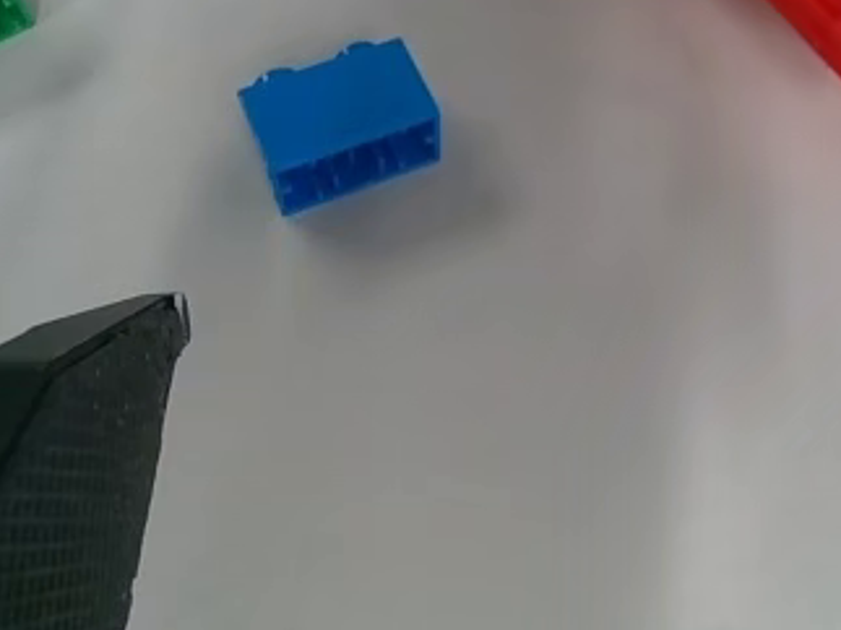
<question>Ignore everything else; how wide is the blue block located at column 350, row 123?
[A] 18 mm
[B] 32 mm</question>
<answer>[B]</answer>
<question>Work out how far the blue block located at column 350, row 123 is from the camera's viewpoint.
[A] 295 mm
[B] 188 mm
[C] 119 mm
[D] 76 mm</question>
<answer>[B]</answer>
